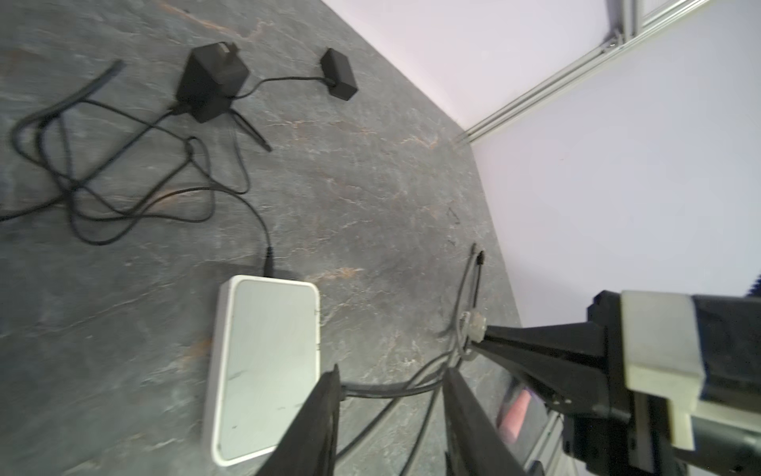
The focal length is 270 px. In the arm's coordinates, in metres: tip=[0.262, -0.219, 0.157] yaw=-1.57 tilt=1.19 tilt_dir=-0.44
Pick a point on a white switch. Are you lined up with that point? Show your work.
White switch: at (267, 371)
Spot straight below the gripper: (238, 396)
Gap right in the image ≈ 0.016 m
Gap up in the image ≈ 0.014 m
Image right, in the arm's axes = (cos(yaw), sin(yaw)) = (cos(-1.57), sin(-1.57)) = (0.001, -1.000)
Image up, in the arm's axes = (-sin(yaw), cos(yaw)) = (1.000, 0.001)
Move = gap right × image right + gap up × image up = 0.016 × (0.001, -1.000) + 0.014 × (1.000, 0.001) = (0.014, -0.016) m
Goal = tip + move = (0.262, -0.219) + (0.014, -0.016) = (0.276, -0.235) m
Length of the move = √(0.014² + (-0.016)²) = 0.021 m
Lined up (within 0.02 m)? 0.021 ≥ 0.02, so no
